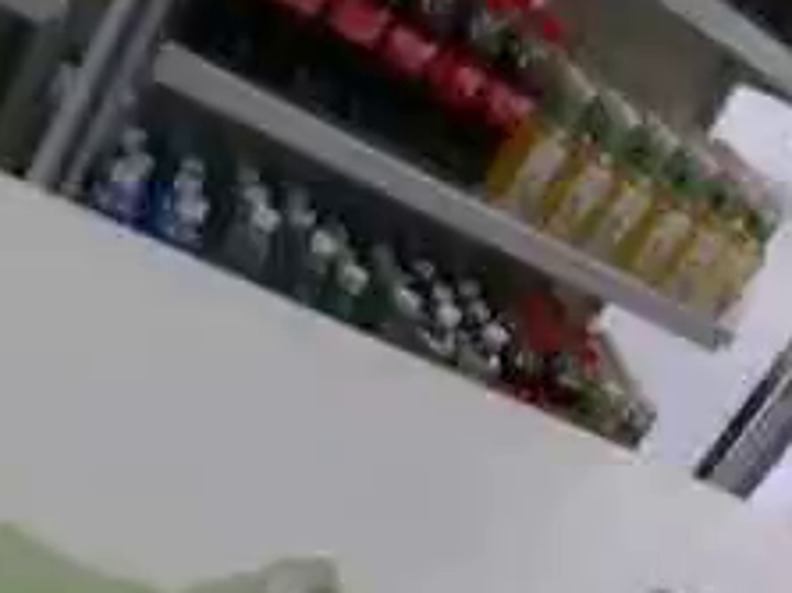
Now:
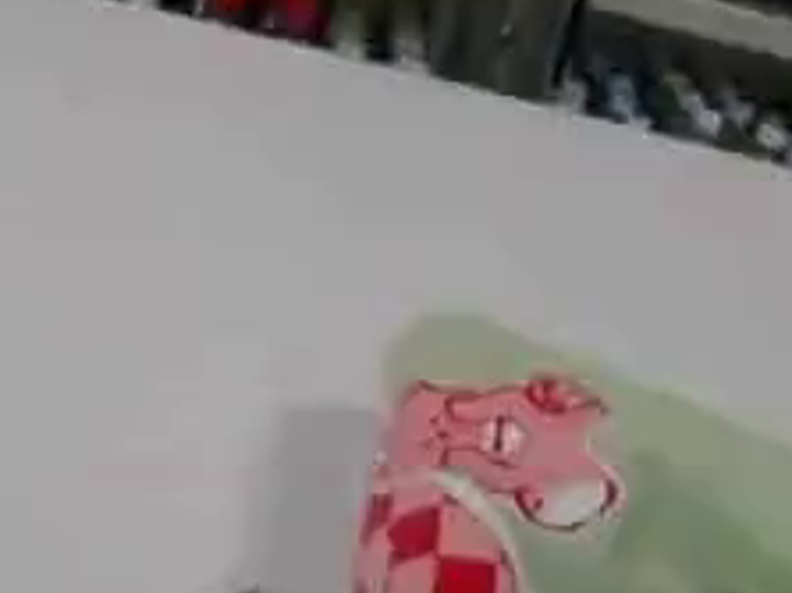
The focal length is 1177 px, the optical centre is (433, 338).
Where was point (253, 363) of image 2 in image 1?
out of view
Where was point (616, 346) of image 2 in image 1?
out of view
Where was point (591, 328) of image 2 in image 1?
out of view
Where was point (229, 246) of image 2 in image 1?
out of view
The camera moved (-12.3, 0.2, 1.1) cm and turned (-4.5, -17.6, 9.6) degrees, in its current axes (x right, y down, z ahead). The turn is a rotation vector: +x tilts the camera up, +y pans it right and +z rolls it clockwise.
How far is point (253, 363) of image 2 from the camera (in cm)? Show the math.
Match in image 1: out of view, so can't triangulate
Estimated depth ≈ 30.7 cm
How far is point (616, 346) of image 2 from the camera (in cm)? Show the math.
Match in image 1: out of view, so can't triangulate
Estimated depth ≈ 37.4 cm
